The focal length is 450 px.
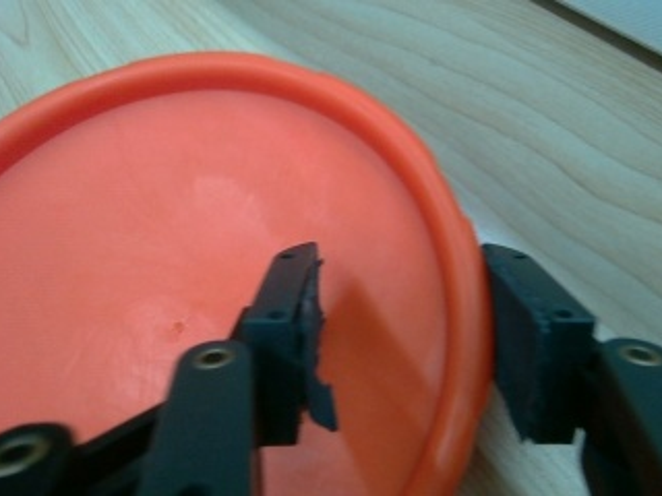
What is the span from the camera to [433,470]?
0.252 feet

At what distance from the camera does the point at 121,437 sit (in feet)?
0.207

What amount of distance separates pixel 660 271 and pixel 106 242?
5.52 inches

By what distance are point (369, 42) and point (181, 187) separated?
0.283ft

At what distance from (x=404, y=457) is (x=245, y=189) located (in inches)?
2.98

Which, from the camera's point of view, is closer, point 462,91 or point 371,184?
point 371,184

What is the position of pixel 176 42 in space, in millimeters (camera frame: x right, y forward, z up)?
(-60, 179, 80)

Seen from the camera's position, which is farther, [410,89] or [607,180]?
[410,89]

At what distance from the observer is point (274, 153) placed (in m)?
0.123

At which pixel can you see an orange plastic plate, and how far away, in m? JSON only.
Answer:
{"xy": [129, 207], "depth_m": 0.125}

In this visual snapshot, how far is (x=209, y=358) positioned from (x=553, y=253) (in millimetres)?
88

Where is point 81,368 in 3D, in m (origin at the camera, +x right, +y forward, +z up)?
(-0.055, 0.103, -0.027)

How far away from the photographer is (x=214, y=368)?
6.4 cm

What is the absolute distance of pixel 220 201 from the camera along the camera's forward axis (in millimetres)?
120

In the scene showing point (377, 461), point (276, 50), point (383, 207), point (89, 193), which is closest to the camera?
point (377, 461)

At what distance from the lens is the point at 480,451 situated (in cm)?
8.9

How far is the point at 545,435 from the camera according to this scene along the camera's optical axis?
7.0cm

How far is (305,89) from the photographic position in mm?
123
